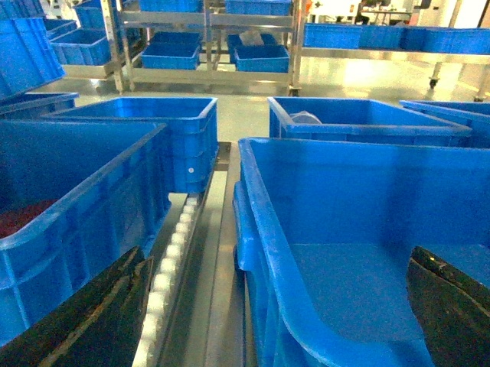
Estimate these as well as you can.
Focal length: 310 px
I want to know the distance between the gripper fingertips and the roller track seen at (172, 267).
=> 0.394 m.
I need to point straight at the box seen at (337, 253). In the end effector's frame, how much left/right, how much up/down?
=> 0.118 m to the right, then 0.241 m down.
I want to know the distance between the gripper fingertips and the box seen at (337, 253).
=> 0.380 m.
